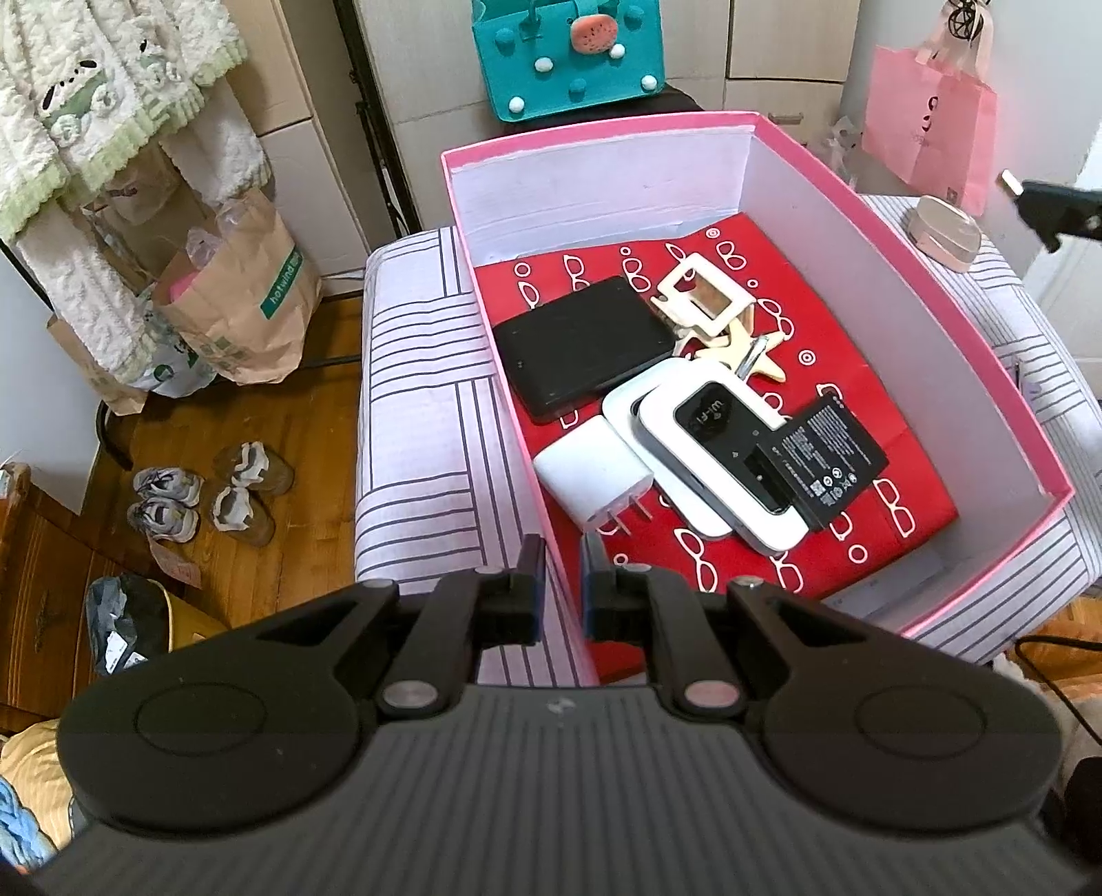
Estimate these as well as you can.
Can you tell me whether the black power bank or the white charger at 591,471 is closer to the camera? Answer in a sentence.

In this photo, of the black power bank and the white charger at 591,471, the one closer to the camera is the white charger.

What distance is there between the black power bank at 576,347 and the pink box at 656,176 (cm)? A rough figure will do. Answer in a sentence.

The distance from the black power bank at 576,347 to the pink box at 656,176 is 13 centimetres.

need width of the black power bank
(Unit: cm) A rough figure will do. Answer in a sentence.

To grasp the black power bank, the gripper must open about 9 centimetres.

